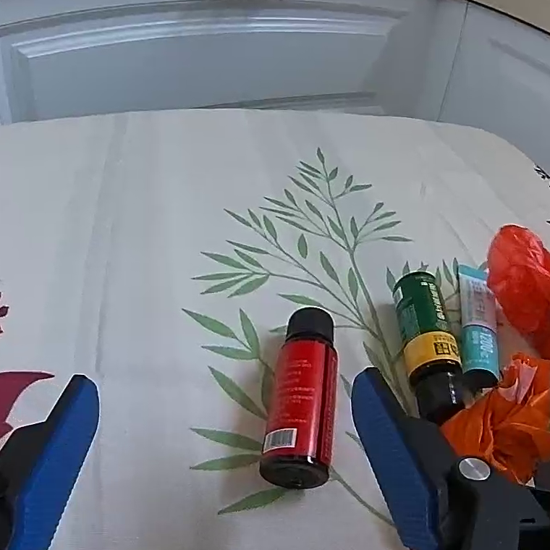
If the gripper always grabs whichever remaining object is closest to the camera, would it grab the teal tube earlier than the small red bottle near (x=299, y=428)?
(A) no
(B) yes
(A)
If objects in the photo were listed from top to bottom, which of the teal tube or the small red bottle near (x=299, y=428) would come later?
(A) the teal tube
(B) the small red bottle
(B)
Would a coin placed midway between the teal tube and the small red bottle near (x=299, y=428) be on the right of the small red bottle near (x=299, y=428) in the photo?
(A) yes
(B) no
(A)
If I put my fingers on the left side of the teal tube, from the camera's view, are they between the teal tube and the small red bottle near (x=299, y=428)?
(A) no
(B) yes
(B)
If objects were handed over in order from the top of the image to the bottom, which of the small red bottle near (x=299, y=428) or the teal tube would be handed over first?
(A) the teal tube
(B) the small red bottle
(A)
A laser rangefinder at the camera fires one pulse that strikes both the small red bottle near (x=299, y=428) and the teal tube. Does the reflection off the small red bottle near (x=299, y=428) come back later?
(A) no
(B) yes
(A)
